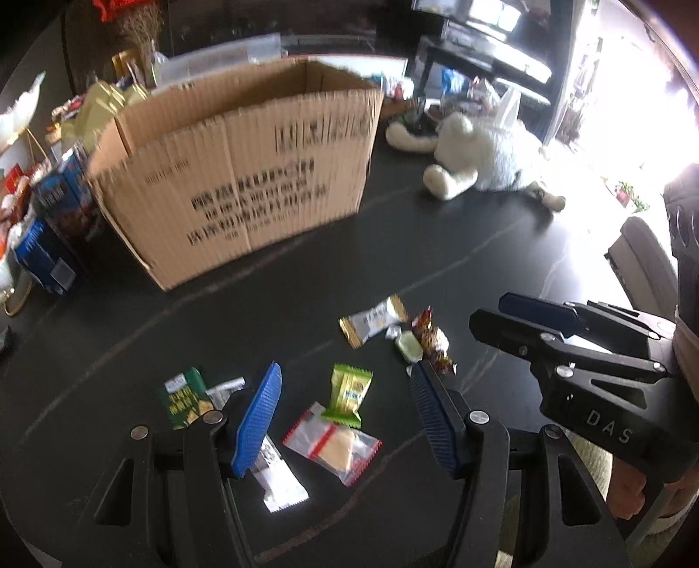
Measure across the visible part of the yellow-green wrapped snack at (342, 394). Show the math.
True size ≈ 2.7 cm
Opposite edges: (330, 392), (364, 400)
Size in the image = √((364 − 330)² + (400 − 392)²) = 35 px
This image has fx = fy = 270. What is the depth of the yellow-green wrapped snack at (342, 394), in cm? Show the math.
Depth = focal length × true size / size in the image = 270 × 2.7 / 35 = 20.8 cm
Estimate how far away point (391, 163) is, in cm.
36.4
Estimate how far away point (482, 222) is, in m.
0.326
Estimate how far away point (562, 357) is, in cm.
7.8
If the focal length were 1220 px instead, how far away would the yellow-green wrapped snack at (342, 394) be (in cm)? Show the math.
Depth = focal length × true size / size in the image = 1220 × 2.7 / 35 = 94.1 cm
